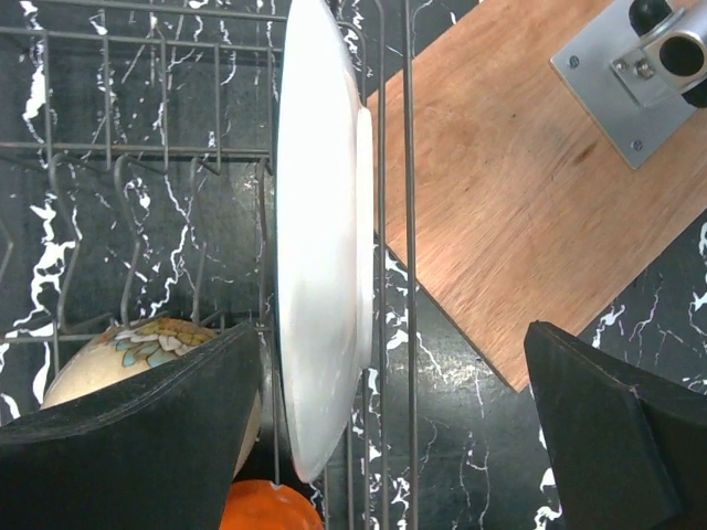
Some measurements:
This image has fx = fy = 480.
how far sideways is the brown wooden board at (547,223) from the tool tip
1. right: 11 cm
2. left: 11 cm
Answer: 1
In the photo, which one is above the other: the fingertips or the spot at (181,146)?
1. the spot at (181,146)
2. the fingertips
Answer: 1
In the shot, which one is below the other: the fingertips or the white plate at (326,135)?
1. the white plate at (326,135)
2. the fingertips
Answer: 2
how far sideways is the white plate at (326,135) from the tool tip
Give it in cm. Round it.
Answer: Left: 2 cm
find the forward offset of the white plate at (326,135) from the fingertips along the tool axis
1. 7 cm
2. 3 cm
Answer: 2
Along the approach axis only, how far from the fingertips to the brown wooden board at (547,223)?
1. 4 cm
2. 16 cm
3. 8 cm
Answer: 2
